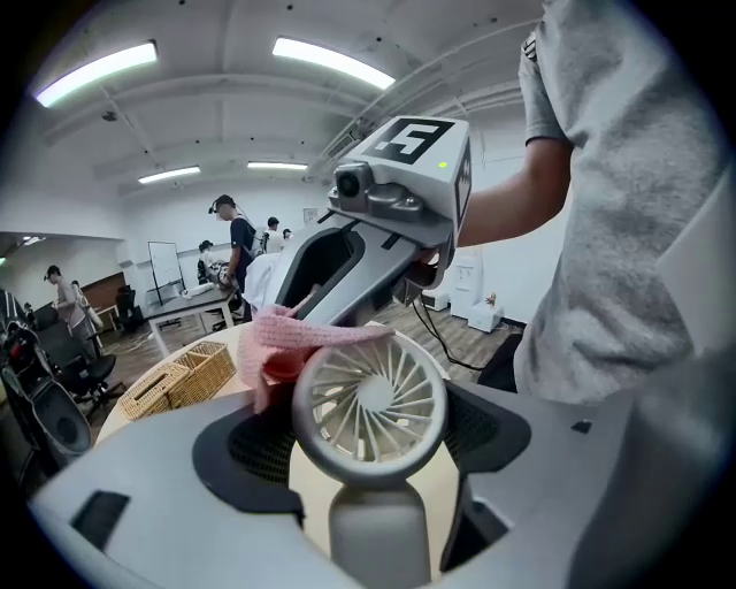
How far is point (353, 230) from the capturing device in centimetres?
11.3

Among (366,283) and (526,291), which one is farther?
(526,291)

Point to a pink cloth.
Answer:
[301, 342]

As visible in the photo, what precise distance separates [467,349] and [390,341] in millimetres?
1992

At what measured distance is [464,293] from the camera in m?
2.24

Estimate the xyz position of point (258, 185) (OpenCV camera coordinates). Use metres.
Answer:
(-2.782, -2.887, 3.553)

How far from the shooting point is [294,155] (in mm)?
3176

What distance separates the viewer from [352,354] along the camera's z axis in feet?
0.31

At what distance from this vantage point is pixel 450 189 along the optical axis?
0.08m

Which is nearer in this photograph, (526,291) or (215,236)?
(526,291)

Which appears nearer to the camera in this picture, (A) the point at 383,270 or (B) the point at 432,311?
(A) the point at 383,270

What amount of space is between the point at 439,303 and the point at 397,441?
2.74m

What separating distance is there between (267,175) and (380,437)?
5383mm

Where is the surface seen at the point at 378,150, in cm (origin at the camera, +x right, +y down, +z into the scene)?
(0.8, -10.2, 9.8)

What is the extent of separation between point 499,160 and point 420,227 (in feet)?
9.18

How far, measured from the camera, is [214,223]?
10.329ft

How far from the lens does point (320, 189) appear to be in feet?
14.92

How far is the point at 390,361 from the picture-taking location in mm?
96

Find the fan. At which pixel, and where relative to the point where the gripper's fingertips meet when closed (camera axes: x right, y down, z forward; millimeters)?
(370,404), offset (-6, 5, -23)
